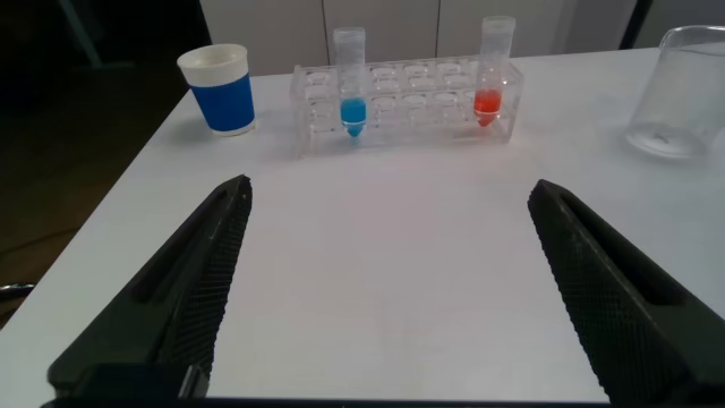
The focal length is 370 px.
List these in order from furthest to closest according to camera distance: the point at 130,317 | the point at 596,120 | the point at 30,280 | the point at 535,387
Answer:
1. the point at 30,280
2. the point at 596,120
3. the point at 535,387
4. the point at 130,317

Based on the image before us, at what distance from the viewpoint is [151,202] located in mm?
367

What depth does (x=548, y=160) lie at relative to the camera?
1.246 ft

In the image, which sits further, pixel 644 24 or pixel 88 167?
pixel 88 167

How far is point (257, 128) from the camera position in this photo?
0.469 m

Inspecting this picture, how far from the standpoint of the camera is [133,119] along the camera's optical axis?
7.529ft

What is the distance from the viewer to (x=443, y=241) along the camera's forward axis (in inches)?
11.88

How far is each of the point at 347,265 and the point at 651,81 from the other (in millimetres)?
352

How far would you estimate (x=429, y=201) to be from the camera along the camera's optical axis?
13.48 inches

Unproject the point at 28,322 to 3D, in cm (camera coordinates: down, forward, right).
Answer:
(8.8, 26.7, -24.0)

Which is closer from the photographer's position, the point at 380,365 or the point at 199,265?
the point at 199,265

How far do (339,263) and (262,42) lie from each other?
1112 mm

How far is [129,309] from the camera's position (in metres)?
0.071

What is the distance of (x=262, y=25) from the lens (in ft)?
3.840

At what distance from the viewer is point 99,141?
2110 millimetres

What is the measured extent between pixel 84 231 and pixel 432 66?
1.285 ft

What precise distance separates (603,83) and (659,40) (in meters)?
1.432

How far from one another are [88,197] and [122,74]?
163.6 cm

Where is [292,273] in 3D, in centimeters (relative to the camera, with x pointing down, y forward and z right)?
(5.5, 28.6, -4.9)

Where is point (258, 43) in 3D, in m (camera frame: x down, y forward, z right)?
(-0.520, 1.191, -0.317)

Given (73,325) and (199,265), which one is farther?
(73,325)

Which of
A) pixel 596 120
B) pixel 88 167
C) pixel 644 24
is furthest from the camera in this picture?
pixel 88 167

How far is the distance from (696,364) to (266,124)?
47.0 centimetres
